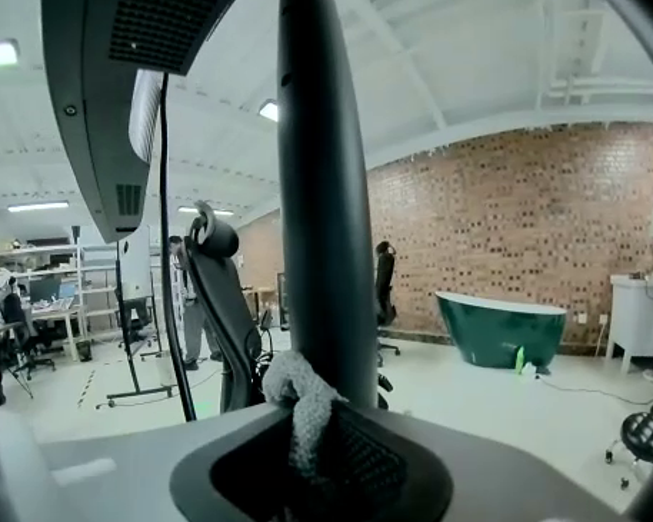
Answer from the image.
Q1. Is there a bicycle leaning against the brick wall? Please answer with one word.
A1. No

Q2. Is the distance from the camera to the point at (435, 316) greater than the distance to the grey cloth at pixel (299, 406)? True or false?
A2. true

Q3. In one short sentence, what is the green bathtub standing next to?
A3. The green bathtub is standing next to the brick wall.

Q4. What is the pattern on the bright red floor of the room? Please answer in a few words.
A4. The floor is whitish, not red.

